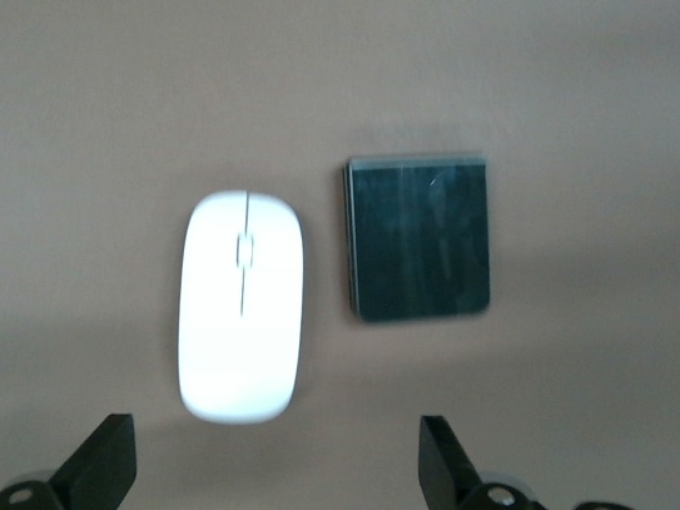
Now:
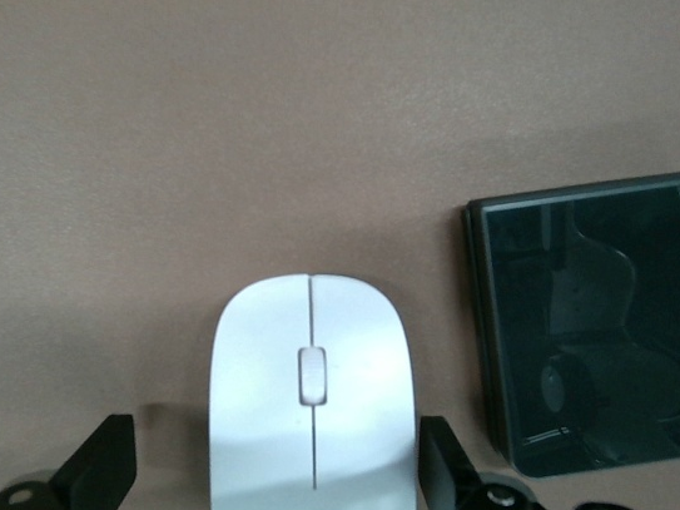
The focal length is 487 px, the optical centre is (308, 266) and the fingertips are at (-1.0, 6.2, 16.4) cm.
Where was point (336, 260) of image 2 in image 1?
[263, 186]
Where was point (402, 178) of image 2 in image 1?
[308, 142]
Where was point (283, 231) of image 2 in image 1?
[233, 169]
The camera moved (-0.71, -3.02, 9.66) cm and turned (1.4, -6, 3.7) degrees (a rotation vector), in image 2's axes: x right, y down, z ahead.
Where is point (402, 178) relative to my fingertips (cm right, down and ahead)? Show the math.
Match in image 1: (308, 142)
Lens distortion: small
Without the rotation = (308, 142) rotated by (-1.4, 6, -3.7) degrees = (351, 153)
Disparity in x = 351 - 402 = -51 px
Pixels from centre = 351 - 308 = 43 px
Depth = (focal length × move right - pixels from centre × move ahead) / disparity = (487 × (-0.71) - 43 × 9.66) / (-51) = (-345.77 - 415.38) / (-51) = -761.15 / (-51) = 14.9 cm
Right of the camera = (x - centre x) × depth / focal length = (402 - 308) × 14.9 / 487 = 2.9 cm
Down from the camera = (y - centre y) × depth / focal length = (178 - 266) × 14.9 / 487 = -2.7 cm
From the fingertips = (right, down, depth) - fingertips = (2.9, -2.7, 14.9) - (-1.0, 6.2, 16.4) = (3.9, -8.9, -1.5) cm
Between the fingers? no
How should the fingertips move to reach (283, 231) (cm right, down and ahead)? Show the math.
Match in image 1: (233, 169)
Lens distortion: small
Without the rotation = (233, 169) rotated by (-1.4, 6, -3.7) degrees = (279, 186)
Disparity in y = 186 - 231 = -45 px
Pixels from centre = 186 - 266 = -80 px
Depth = (focal length × move down - pixels from centre × move ahead) / disparity = (487 × (-3.02) - (-80) × 9.66) / (-45) = (-1470.74 - (-772.8)) / (-45) = -697.94 / (-45) = 15.5 cm
Right of the camera = (x - centre x) × depth / focal length = (283 - 308) × 15.5 / 487 = -0.8 cm
Down from the camera = (y - centre y) × depth / focal length = (231 - 266) × 15.5 / 487 = -1.1 cm
From the fingertips = (right, down, depth) - fingertips = (-0.8, -1.1, 15.5) - (-1.0, 6.2, 16.4) = (0.2, -7.3, -0.9) cm
Between the fingers? no
